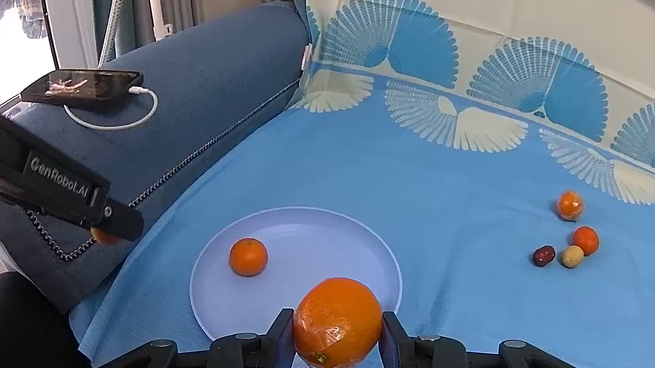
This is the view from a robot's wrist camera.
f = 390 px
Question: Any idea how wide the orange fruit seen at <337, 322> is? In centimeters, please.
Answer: 2.9 cm

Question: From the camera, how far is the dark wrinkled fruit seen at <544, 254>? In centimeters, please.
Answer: 39.8 cm

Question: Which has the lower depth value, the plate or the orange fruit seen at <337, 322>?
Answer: the orange fruit

